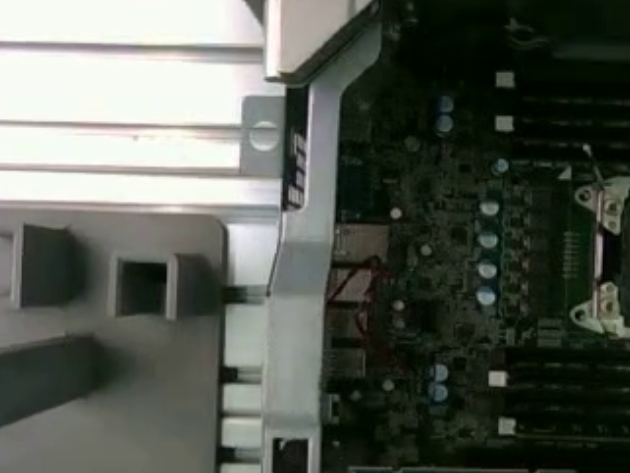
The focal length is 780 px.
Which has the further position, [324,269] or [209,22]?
[209,22]

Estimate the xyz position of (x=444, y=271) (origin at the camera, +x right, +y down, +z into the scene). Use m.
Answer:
(0.061, 0.017, 0.361)

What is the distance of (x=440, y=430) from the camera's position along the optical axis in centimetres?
35.9

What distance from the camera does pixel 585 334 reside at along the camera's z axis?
0.351m

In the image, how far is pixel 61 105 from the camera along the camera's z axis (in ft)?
1.346

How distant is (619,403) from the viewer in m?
0.347

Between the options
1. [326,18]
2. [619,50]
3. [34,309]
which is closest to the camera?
[326,18]

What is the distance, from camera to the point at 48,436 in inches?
15.63

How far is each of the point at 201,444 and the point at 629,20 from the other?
10.81 inches

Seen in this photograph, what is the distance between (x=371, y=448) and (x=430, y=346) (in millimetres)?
55

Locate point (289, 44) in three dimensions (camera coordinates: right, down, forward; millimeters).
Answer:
(-7, -54, 224)

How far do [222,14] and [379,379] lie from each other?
0.647 feet

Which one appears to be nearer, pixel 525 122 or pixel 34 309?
pixel 525 122

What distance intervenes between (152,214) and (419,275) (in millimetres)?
135

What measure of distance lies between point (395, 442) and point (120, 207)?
0.179 metres

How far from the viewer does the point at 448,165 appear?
363 millimetres

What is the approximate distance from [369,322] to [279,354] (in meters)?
0.142

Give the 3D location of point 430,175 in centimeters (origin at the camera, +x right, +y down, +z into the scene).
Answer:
(5.5, -2.9, 36.4)

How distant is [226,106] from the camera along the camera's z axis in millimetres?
399

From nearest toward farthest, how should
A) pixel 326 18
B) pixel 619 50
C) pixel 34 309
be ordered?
pixel 326 18
pixel 619 50
pixel 34 309

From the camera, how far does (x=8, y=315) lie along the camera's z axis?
40.2cm

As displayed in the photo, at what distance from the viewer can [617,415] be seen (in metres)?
0.347
